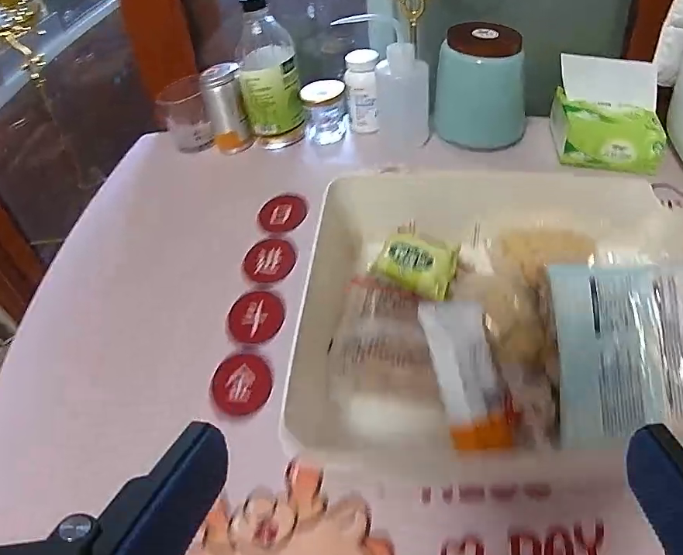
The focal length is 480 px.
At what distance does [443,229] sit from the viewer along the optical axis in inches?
16.93

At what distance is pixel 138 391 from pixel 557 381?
0.348 meters

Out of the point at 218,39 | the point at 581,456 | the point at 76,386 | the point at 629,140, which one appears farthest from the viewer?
the point at 218,39

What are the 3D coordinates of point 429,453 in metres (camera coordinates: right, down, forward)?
(0.061, 0.127, 0.323)

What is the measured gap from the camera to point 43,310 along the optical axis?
0.480 meters

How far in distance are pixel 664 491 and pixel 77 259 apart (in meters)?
0.603

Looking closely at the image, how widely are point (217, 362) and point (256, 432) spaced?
0.257ft

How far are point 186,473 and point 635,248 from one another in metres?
0.453

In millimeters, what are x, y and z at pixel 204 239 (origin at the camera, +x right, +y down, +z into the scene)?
(-151, -41, 507)

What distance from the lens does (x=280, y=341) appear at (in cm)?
40.9

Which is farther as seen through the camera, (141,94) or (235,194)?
(141,94)

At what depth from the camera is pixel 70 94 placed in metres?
0.705

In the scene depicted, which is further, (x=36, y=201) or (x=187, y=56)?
(x=36, y=201)

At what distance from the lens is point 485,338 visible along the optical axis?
315 mm

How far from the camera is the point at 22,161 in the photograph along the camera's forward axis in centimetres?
83.6

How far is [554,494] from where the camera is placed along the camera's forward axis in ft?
0.940

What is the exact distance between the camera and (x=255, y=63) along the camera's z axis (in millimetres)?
518

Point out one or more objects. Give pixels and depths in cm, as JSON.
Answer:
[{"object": "green tissue pack", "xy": [608, 131], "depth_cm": 46.4}, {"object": "small green packet", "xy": [413, 260], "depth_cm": 37.3}, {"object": "teal canister", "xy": [479, 84], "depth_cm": 48.1}, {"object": "cream tray", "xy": [316, 311], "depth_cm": 34.0}, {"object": "pale blue packet", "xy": [628, 349], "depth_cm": 27.0}]
